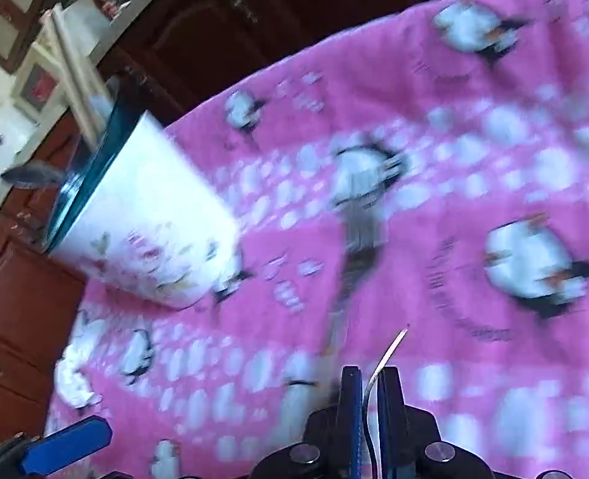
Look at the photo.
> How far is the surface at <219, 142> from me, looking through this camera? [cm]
~32.4 cm
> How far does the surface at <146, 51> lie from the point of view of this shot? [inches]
~35.6 in
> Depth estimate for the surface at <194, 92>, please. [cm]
~101.3 cm
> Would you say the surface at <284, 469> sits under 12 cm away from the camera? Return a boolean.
true
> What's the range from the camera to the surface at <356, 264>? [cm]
~18.7 cm
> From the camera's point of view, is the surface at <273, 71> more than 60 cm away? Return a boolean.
false
